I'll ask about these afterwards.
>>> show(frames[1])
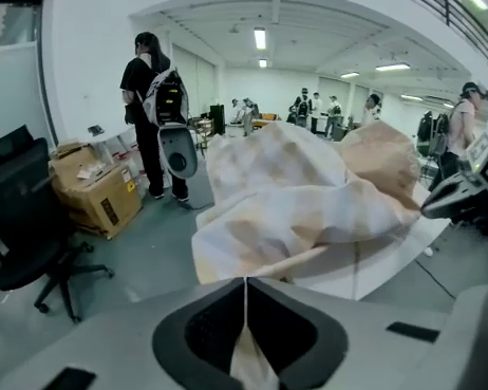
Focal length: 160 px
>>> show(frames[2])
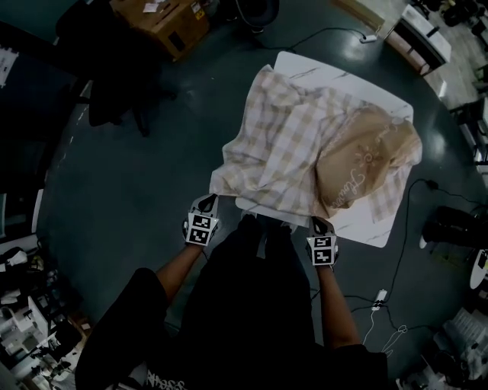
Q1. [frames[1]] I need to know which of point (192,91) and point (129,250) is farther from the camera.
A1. point (192,91)

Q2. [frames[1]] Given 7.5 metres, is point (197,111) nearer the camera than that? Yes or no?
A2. yes

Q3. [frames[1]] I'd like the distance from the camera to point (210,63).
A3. 4.59 metres

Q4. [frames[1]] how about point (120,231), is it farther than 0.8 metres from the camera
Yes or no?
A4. yes

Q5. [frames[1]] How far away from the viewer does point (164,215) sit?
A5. 1.40 metres

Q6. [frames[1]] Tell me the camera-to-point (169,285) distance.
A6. 0.84 metres

